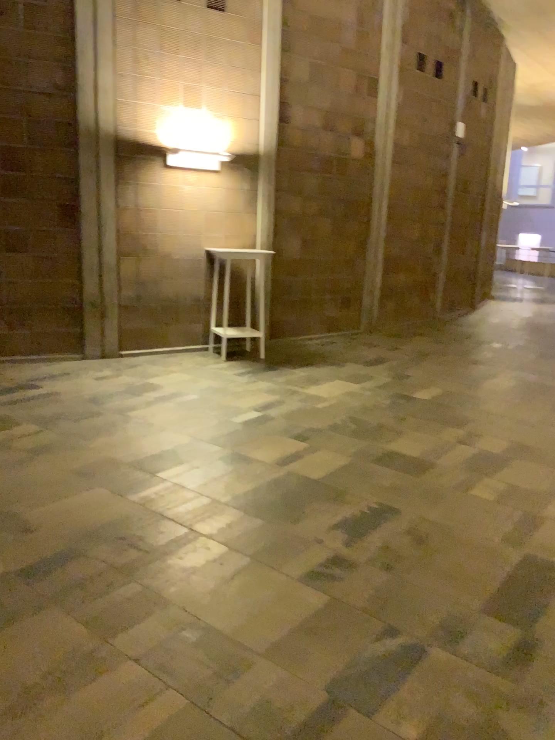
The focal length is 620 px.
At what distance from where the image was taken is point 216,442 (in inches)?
162

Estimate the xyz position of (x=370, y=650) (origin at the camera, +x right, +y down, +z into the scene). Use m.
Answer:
(0.33, 1.01, 2.15)

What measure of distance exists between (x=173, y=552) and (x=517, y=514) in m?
1.80

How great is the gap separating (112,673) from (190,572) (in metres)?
0.62

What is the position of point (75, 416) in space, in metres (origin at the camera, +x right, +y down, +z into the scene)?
(-1.47, 0.40, 4.48)

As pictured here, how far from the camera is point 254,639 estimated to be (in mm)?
2191

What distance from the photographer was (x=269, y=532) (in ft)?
9.69

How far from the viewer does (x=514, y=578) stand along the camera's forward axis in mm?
2645

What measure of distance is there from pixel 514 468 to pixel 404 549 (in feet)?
4.52

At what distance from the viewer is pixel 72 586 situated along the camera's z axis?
244cm

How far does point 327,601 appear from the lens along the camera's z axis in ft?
7.97

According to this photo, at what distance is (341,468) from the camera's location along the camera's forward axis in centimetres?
375

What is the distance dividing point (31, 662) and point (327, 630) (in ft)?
3.33

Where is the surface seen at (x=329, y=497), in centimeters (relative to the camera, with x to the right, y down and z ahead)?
(29, 74, 336)

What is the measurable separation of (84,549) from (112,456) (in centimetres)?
111

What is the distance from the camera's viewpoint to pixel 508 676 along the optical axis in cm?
206

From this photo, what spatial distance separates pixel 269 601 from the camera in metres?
2.42
